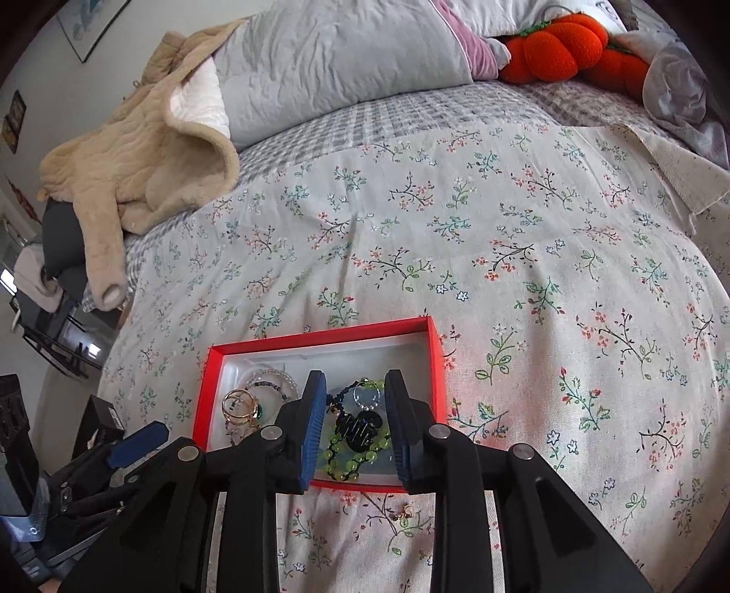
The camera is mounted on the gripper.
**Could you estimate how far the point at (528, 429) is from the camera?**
Somewhere near 0.141 meters.

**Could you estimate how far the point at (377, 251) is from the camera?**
Somewhere near 0.283 meters.

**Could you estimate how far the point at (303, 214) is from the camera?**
Somewhere near 0.359 meters.

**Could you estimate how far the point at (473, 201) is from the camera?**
Somewhere near 0.283 meters.

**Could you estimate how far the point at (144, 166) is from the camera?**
Somewhere near 0.644 meters.

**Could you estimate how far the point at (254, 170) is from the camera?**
Somewhere near 0.445 meters.

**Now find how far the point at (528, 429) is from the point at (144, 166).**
Looks like 1.103 meters.

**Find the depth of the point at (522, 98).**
It's 0.353 meters away.

